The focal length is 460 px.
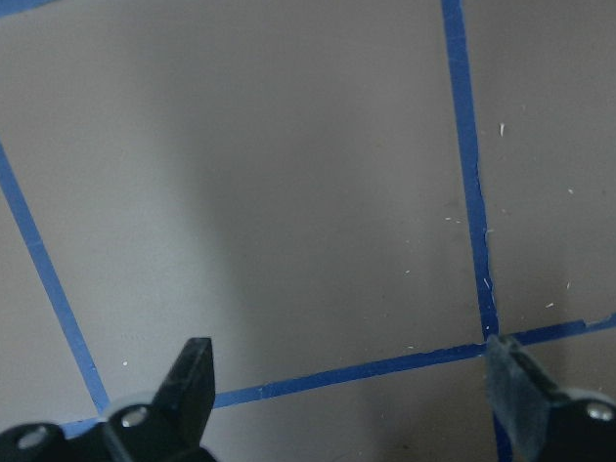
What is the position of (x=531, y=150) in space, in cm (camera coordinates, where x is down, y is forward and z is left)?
(-4.2, 23.6, -11.6)

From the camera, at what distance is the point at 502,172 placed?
23.9cm

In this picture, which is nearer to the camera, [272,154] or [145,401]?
[272,154]

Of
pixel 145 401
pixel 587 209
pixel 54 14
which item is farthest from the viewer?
pixel 145 401

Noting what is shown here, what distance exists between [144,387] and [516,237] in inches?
9.27

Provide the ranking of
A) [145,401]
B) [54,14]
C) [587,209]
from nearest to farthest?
[54,14] → [587,209] → [145,401]

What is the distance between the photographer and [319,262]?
0.26 metres

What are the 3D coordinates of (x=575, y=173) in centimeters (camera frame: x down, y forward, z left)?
(-3.1, 23.9, -14.2)

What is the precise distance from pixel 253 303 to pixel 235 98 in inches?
4.46

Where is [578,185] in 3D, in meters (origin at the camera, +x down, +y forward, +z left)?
(-0.025, 0.241, -0.144)

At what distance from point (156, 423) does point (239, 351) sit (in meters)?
0.18

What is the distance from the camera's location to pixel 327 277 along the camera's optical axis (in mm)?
258

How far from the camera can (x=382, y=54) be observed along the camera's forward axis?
22.3 centimetres

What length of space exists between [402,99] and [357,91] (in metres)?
0.02

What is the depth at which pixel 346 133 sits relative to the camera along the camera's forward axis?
0.770 feet

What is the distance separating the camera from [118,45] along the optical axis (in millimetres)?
224

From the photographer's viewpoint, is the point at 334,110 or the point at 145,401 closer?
the point at 334,110

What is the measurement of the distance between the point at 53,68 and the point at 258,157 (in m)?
0.11

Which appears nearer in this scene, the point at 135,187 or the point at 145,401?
the point at 135,187

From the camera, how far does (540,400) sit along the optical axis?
106mm

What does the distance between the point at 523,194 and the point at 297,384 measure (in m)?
0.17

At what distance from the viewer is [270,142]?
0.24 m

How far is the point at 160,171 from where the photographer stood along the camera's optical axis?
0.793 feet
